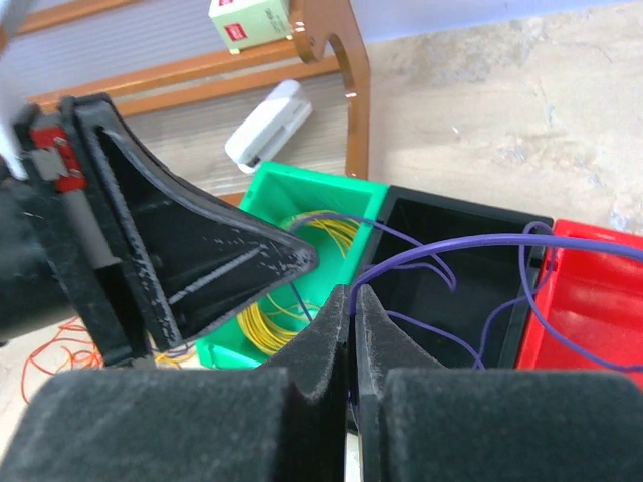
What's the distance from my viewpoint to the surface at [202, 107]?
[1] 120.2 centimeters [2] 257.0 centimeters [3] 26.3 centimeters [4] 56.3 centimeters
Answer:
4
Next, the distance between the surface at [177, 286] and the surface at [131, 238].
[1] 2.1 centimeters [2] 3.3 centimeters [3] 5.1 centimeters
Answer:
2
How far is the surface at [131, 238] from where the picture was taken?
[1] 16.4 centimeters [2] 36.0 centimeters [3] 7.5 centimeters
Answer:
1
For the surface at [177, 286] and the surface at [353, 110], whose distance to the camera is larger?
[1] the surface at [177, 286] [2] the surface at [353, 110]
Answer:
2
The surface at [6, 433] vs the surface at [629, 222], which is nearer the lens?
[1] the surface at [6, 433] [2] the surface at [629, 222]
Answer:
2
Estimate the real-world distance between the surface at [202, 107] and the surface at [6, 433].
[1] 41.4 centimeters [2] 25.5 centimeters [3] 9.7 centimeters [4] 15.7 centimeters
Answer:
1
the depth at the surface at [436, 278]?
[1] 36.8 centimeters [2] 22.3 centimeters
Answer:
1
